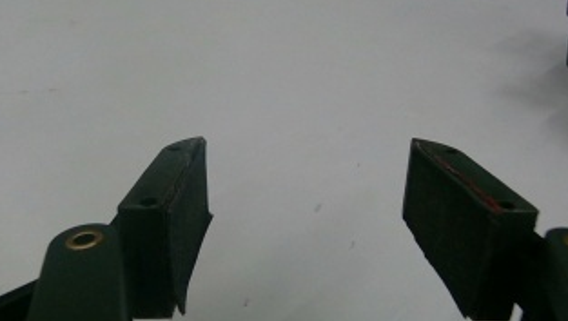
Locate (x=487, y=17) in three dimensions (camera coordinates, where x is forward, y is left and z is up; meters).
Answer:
(0.335, -0.172, 0.122)

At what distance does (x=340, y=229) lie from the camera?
0.173 m

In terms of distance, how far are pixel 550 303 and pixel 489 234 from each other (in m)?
0.013

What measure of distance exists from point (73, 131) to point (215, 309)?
11.3cm

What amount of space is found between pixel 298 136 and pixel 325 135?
15 millimetres

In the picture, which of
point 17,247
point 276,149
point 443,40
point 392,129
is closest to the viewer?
point 17,247

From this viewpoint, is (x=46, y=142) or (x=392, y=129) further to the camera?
(x=392, y=129)

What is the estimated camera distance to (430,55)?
280 millimetres

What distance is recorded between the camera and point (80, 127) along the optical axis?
191 millimetres

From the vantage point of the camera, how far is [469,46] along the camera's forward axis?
297 millimetres

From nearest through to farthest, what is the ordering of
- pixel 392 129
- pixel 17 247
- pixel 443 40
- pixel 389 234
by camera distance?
pixel 17 247 → pixel 389 234 → pixel 392 129 → pixel 443 40

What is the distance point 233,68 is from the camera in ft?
0.789

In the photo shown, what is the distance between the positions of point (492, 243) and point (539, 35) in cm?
32.7

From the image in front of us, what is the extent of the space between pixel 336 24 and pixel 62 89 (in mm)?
193

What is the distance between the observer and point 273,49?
0.259 metres

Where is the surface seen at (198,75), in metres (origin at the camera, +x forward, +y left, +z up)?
(0.231, 0.051, 0.051)

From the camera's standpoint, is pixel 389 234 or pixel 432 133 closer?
pixel 389 234

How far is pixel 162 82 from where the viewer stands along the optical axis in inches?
8.73

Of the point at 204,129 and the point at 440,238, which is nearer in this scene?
the point at 440,238

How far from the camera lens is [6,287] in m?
0.136

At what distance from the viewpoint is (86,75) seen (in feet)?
0.714

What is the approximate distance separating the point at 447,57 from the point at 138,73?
0.210 metres

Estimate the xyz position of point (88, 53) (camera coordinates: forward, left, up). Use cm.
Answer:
(23.1, 11.9, 6.5)
